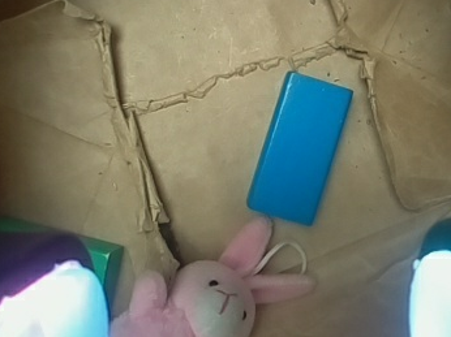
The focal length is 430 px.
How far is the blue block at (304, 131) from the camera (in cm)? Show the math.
Physical size ≈ 6.0 cm
Opposite edges: (278, 216), (320, 81)
Apparent size = sqrt((320 - 278)^2 + (216 - 81)^2) = 141 px
Distance = focal length * physical size / apparent size = 430 * 6.0 / 141 = 18.3 cm
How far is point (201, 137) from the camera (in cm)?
19.5
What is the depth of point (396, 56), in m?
0.195
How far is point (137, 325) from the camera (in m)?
0.145
